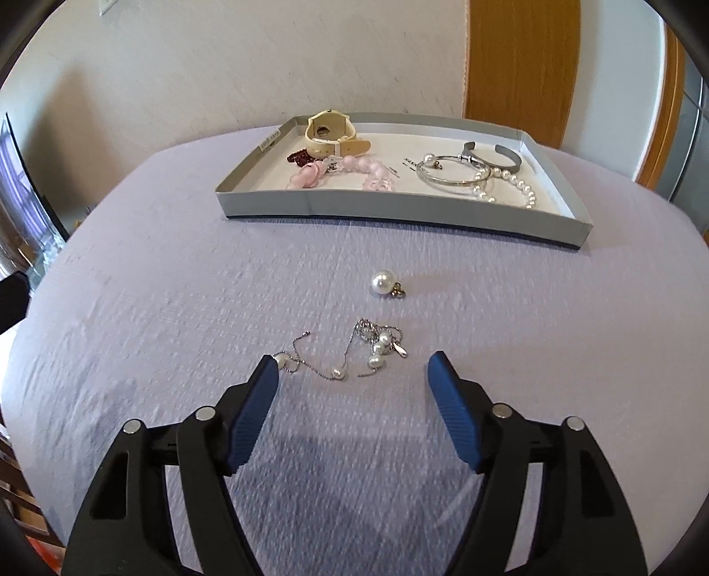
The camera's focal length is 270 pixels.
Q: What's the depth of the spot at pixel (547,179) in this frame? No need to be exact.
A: 207 mm.
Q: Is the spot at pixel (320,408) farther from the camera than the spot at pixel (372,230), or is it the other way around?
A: The spot at pixel (372,230).
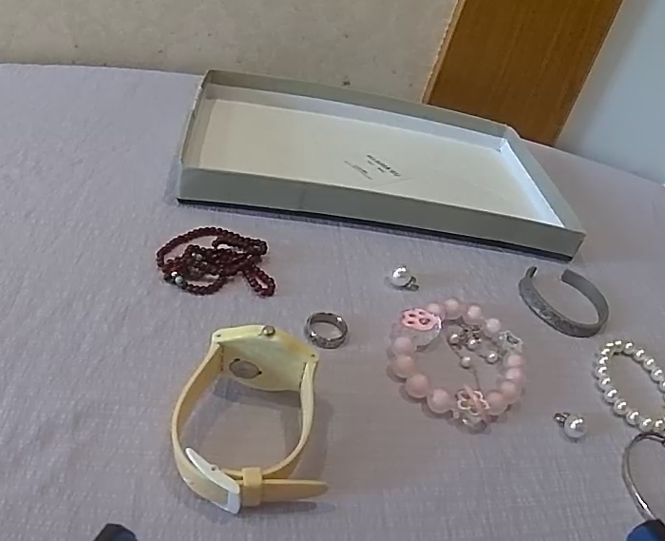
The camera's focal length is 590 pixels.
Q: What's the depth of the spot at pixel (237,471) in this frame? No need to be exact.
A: 230 mm.
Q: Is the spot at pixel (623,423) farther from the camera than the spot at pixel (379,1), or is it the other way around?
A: The spot at pixel (379,1).
